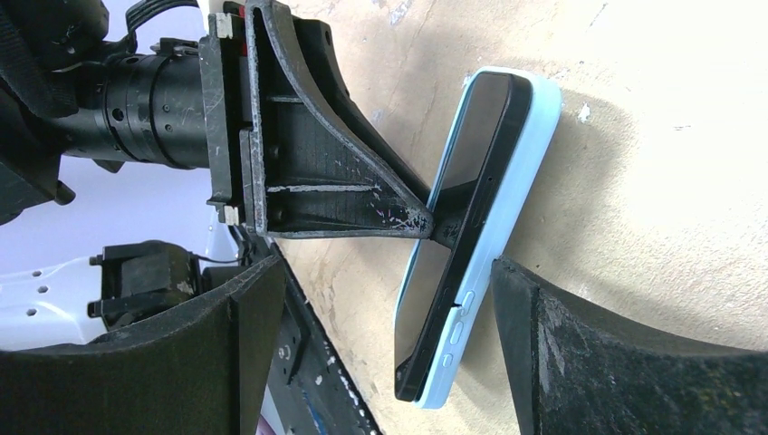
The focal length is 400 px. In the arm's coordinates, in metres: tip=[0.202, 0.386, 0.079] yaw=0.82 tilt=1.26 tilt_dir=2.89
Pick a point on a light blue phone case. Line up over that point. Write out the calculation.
Light blue phone case: at (542, 118)
Where the gripper would land: (437, 263)
Gap right in the image: about 0.048 m
Gap up in the image: about 0.050 m
Image right, in the arm's axes = (cos(yaw), sin(yaw)) = (cos(0.82), sin(0.82)) = (0.682, 0.731)
Image up, in the arm's axes = (-sin(yaw), cos(yaw)) = (-0.731, 0.682)
Move = gap right * image right + gap up * image up = 0.048 * (0.682, 0.731) + 0.050 * (-0.731, 0.682) = (-0.004, 0.069) m
Target = tip + move = (0.202, 0.386) + (-0.004, 0.069) = (0.198, 0.455) m
Distance to move = sqrt((-0.004)^2 + 0.069^2) = 0.069 m
Lined up to begin with (within 0.02 m)? 0.069 >= 0.02, so no
